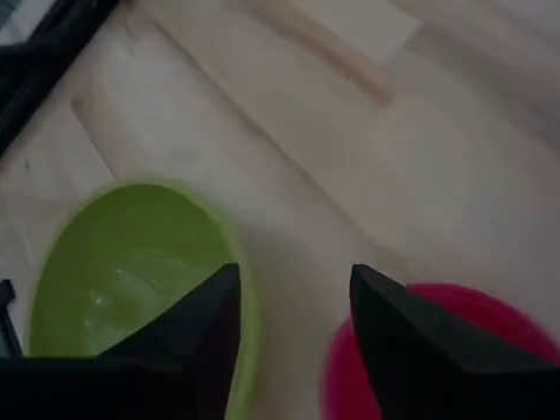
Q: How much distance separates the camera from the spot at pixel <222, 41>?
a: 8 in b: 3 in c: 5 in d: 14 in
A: d: 14 in
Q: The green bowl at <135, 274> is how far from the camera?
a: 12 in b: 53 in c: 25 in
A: a: 12 in
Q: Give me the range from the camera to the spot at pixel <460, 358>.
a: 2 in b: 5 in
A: a: 2 in
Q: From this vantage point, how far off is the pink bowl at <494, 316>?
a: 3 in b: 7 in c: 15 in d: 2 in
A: b: 7 in
